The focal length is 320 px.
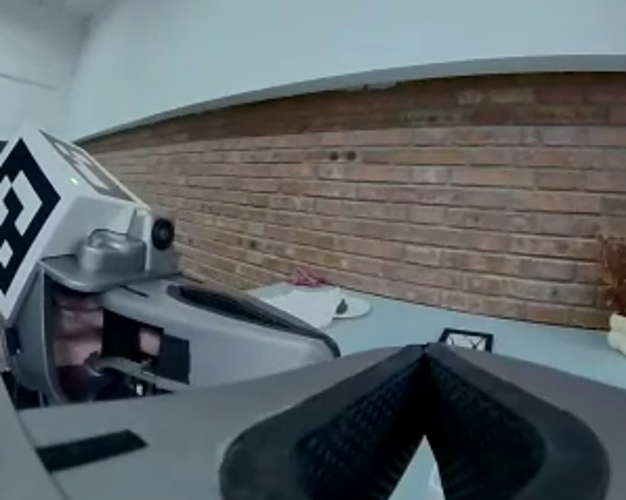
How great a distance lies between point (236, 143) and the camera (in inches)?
55.87

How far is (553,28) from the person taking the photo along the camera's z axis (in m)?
0.458

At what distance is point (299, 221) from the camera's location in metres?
1.194

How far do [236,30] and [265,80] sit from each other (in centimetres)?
37.8

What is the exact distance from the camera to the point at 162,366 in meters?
0.136

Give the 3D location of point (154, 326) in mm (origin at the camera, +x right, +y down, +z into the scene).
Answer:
(-67, 33, 138)

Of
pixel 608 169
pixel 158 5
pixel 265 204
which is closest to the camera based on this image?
pixel 608 169

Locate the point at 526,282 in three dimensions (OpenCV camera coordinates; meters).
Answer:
(0.533, 0.104, 0.695)

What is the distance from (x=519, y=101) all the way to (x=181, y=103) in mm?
1502

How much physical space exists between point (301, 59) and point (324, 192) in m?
0.456

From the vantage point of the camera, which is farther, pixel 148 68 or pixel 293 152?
pixel 148 68

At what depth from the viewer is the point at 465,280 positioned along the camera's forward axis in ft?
2.646

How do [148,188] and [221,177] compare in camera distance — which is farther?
[148,188]

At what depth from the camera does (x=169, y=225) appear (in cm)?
19.1

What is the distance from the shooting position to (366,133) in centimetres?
97.0

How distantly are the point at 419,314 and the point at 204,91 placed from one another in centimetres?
128.0

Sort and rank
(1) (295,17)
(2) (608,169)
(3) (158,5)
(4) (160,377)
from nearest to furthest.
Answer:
(4) (160,377) < (2) (608,169) < (1) (295,17) < (3) (158,5)

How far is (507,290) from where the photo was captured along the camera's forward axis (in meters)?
0.731

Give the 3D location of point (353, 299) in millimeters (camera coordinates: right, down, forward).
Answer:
(112, 142, 920)

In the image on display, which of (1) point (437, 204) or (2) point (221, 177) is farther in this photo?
(2) point (221, 177)

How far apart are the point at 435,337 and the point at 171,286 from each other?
0.632m

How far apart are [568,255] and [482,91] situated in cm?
51.0

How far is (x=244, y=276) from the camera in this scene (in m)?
1.433
